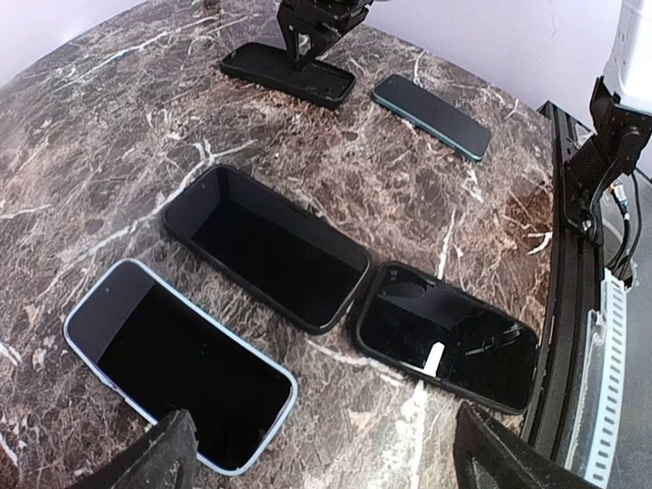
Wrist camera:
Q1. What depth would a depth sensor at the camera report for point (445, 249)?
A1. 281 mm

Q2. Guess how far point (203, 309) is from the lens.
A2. 223 mm

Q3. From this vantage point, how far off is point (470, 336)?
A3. 233 mm

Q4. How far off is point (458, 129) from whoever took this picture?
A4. 360 mm

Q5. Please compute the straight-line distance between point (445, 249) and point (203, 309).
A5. 197 mm

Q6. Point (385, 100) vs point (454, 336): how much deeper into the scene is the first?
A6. 132 mm

